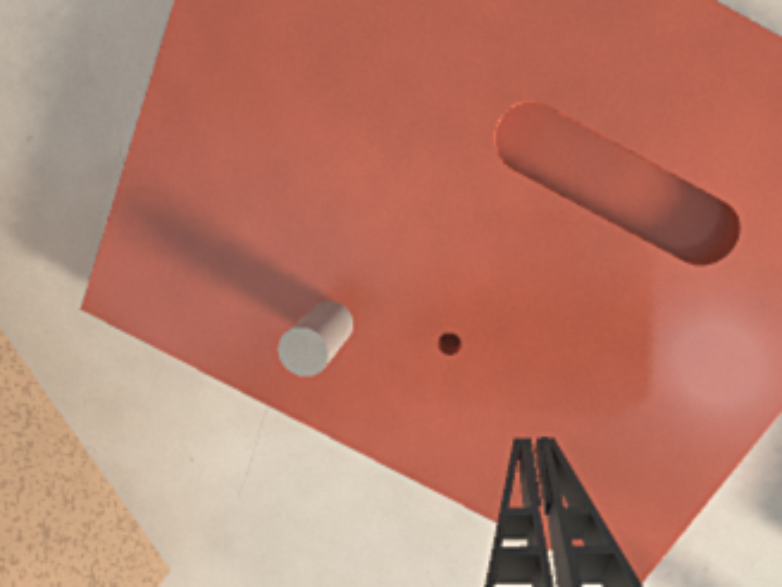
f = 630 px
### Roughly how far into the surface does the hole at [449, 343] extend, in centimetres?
0.7

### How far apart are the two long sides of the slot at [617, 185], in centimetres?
1.8

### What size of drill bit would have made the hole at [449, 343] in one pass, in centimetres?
0.7

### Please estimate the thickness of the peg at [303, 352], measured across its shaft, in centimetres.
1.3

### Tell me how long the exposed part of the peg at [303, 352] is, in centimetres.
2.7

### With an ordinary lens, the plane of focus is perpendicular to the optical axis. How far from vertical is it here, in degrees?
72

